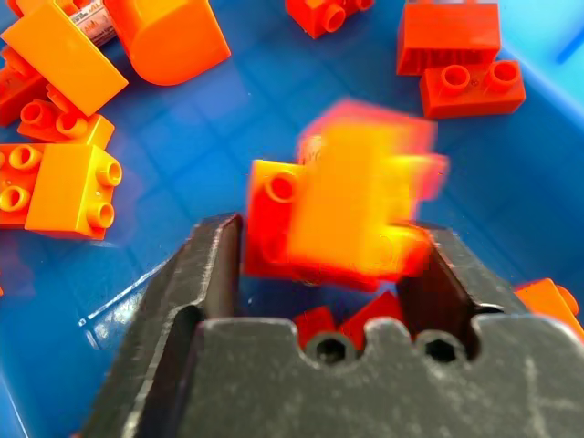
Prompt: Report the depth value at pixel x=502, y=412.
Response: Around 4.8 cm.

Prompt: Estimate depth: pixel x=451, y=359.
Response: Close to 6.0 cm.

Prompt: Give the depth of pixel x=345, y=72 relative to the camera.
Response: Estimated at 14.3 cm.

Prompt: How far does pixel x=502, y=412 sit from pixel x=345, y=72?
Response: Around 12.8 cm, point to point.

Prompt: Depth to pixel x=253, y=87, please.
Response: It's roughly 14.7 cm from the lens.

